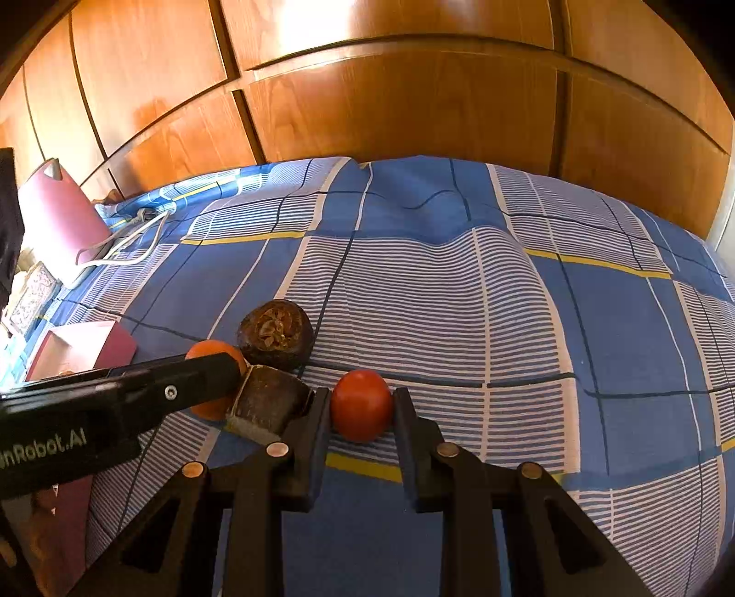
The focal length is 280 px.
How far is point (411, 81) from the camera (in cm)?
21.7
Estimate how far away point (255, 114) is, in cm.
27.4
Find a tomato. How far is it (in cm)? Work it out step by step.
Pixel: (361, 409)
Edge pixels: (361, 369), (361, 442)
Size in pixels = 442 − 369 = 73 px
Real size ≈ 3.0 cm
Depth = focal length × real size ÷ size in pixels = 280 × 3.0 ÷ 73 = 11.5 cm
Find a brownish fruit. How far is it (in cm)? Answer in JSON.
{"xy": [276, 332], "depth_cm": 13.6}
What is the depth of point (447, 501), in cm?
6.3
